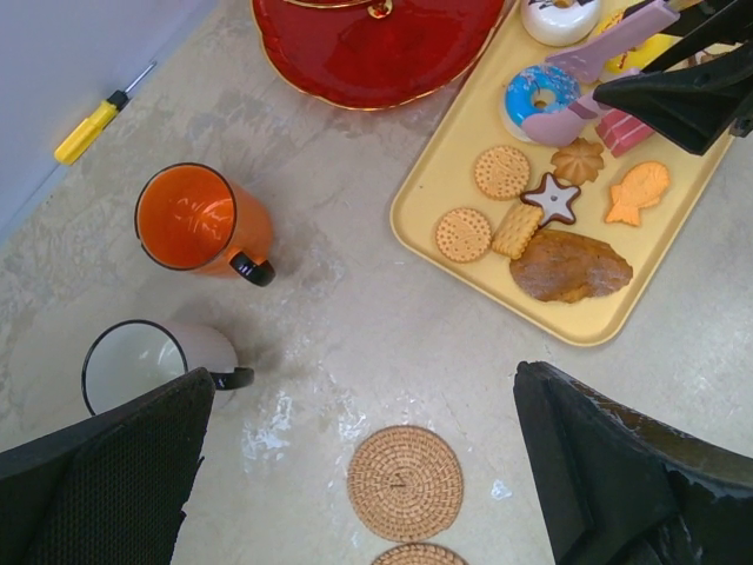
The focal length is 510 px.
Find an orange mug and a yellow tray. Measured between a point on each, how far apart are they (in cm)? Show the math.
Orange mug: at (201, 220), depth ≈ 47.5 cm
Yellow tray: at (586, 323), depth ≈ 42.8 cm
Gap in the image plane ≈ 35.7 cm
Depth gap = 47.5 − 42.8 = 4.7 cm
Straight-line distance = √(gap in the image plane² + depth gap²) = √(35.7² + 4.7²) = 36.0 cm
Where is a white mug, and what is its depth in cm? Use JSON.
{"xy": [146, 352], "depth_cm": 41.3}
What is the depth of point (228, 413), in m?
0.467
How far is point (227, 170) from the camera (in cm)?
49.2
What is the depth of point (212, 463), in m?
0.464
